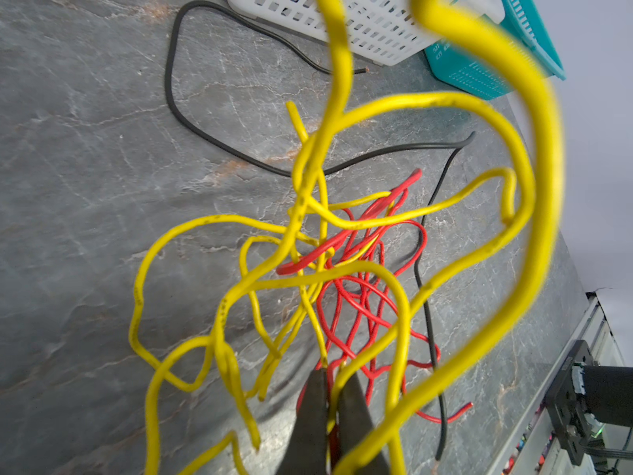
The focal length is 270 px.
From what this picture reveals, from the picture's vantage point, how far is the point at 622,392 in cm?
29.9

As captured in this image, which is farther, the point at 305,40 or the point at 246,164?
the point at 305,40

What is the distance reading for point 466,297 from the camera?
265 mm

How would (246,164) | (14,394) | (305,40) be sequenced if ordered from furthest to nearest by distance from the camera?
(305,40), (246,164), (14,394)

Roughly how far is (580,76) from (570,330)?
1.588 ft

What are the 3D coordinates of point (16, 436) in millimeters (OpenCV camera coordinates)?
(-100, 62, 94)

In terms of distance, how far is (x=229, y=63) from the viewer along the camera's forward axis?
183 millimetres

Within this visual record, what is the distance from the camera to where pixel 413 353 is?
0.669 feet

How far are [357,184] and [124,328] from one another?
173 mm

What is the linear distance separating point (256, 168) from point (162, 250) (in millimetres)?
72

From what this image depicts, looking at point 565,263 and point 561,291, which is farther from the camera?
point 565,263

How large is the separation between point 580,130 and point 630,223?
0.643 ft

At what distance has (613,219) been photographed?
1.661 ft

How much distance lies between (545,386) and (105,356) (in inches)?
16.92

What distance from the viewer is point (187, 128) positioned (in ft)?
0.51

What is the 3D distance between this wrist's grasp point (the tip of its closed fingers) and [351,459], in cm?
3.6

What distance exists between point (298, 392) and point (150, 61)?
0.19 meters

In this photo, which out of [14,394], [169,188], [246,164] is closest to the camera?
[14,394]

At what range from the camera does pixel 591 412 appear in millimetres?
321

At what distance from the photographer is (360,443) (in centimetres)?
6.1

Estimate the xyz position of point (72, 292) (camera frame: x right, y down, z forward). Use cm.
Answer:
(-9.8, 2.0, 11.1)

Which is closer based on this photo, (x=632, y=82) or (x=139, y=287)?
(x=139, y=287)

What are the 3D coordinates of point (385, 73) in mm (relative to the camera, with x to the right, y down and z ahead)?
(78, -173, 296)

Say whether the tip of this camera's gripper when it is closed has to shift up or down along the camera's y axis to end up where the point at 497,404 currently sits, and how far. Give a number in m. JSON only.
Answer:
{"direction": "down", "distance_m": 0.097}

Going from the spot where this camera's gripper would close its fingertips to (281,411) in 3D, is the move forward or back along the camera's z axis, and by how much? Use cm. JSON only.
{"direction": "forward", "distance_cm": 4.6}

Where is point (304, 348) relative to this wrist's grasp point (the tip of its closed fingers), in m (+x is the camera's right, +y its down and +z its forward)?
(-0.009, 0.011, 0.063)

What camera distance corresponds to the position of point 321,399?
7.7 cm
